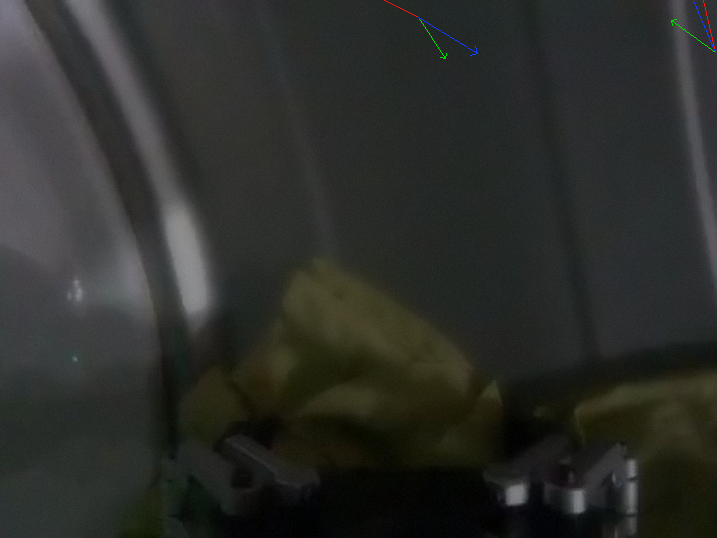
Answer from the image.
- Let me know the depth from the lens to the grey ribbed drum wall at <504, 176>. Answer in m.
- 0.154 meters.
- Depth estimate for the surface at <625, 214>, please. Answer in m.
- 0.148 meters.
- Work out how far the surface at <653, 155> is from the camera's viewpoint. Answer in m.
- 0.142 meters.
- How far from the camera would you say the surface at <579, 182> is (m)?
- 0.149 meters.
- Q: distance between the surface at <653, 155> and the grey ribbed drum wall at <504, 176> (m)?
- 0.042 meters.
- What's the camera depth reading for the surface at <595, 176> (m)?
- 0.147 meters.
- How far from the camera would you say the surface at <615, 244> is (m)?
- 0.150 meters.
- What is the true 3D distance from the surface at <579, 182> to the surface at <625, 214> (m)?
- 0.017 meters.
